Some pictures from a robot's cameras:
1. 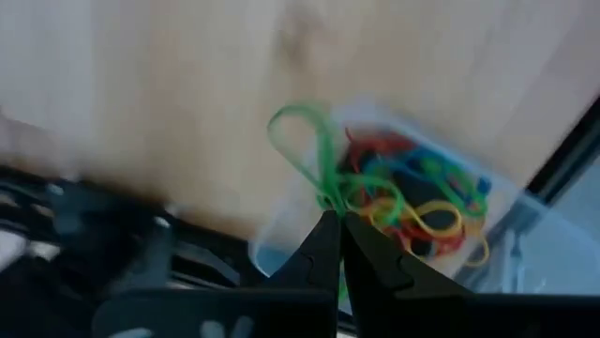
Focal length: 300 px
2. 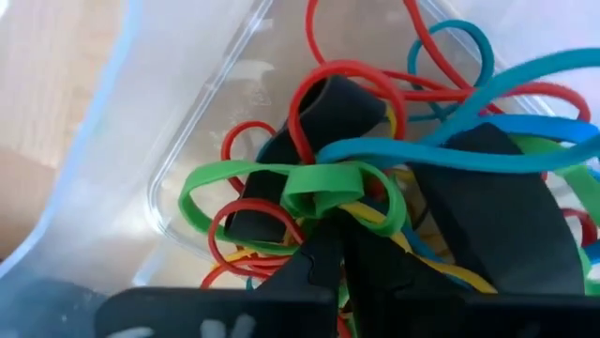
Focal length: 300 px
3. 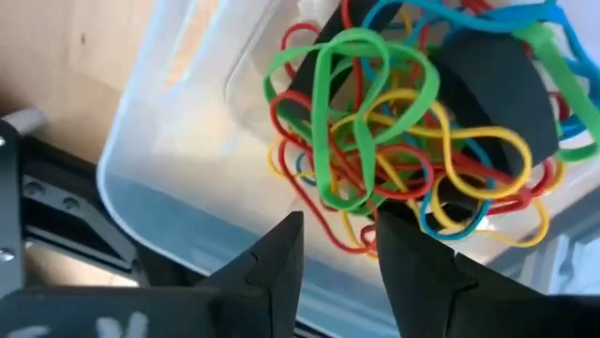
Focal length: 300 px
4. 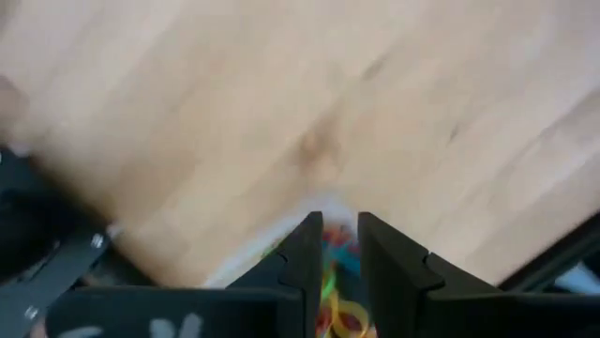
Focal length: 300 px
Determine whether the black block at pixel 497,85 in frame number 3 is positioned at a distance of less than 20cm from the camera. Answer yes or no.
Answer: yes
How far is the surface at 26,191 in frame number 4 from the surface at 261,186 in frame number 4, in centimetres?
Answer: Around 19.9cm.
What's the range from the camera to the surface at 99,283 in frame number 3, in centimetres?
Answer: It's about 25.1cm away.
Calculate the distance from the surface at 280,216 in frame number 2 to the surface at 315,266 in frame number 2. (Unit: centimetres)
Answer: It's about 2.9cm.
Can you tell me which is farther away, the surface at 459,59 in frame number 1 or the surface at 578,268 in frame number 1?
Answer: The surface at 578,268 in frame number 1 is further.
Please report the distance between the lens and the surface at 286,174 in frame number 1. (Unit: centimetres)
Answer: It's about 27.5cm away.
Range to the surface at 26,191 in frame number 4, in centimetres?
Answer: The camera is 25.7cm from the surface at 26,191 in frame number 4.
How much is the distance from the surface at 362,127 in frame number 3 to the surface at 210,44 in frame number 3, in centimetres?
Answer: approx 8.4cm
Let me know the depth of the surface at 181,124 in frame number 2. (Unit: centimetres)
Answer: It's roughly 9.7cm from the lens.
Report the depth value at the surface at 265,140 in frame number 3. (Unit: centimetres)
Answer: Maybe 16.8cm.
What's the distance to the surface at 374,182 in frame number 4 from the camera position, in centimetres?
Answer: Its depth is about 26.9cm.
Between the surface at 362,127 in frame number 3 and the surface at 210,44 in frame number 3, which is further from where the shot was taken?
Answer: The surface at 210,44 in frame number 3 is deeper.
